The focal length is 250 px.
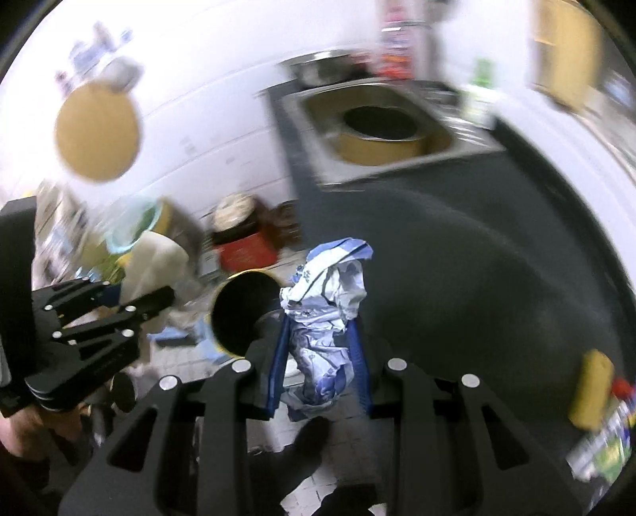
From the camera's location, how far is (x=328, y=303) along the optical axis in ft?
0.380

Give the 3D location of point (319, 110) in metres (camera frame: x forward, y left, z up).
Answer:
(0.587, 0.001, 0.416)

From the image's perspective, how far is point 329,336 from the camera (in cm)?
11.3

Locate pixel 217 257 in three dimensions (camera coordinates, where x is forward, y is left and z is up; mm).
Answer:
(1159, 518, 17)

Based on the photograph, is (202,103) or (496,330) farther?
(202,103)

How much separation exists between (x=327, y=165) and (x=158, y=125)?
2.714ft

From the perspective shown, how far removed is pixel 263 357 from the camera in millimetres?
91

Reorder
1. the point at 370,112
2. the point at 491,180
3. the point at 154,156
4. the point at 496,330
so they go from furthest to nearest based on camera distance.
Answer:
the point at 154,156 → the point at 370,112 → the point at 491,180 → the point at 496,330

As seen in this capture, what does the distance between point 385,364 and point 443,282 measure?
9.15 inches

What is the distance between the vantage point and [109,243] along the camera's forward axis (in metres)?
0.784

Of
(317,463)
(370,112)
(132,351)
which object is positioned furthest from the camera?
(317,463)

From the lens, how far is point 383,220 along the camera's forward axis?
337mm

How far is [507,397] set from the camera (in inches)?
7.28

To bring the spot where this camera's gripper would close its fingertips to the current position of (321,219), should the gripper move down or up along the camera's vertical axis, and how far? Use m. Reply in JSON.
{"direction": "up", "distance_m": 0.096}

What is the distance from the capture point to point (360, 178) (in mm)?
381

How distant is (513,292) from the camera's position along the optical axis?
0.805 ft

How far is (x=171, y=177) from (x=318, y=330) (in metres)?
1.154

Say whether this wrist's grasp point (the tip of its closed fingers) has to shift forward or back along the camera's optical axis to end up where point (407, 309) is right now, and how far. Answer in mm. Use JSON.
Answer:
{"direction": "forward", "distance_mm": 139}

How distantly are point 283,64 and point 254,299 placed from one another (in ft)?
2.597

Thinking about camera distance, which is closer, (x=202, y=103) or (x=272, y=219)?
(x=202, y=103)

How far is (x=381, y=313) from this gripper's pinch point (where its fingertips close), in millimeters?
161

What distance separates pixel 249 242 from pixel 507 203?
98.0 cm

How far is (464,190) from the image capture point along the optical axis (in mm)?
342

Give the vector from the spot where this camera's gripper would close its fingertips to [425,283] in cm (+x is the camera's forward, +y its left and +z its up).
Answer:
(15.0, -12.7, 0.8)

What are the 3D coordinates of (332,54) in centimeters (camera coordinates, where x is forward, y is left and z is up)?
(61.9, -4.3, 71.2)

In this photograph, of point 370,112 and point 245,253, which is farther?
point 245,253

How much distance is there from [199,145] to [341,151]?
0.681m
